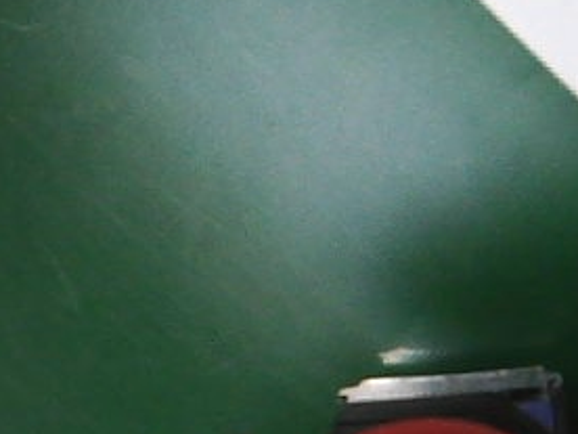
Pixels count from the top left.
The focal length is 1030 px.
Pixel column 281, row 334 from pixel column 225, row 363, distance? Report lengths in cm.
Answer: 1.2 cm
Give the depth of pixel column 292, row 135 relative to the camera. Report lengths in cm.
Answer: 19.4 cm
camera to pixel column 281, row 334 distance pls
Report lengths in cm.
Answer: 19.3 cm
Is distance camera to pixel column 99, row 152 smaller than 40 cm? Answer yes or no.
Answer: yes
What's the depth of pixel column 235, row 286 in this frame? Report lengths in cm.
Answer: 19.5 cm
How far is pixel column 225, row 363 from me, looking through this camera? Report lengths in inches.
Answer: 7.7 in
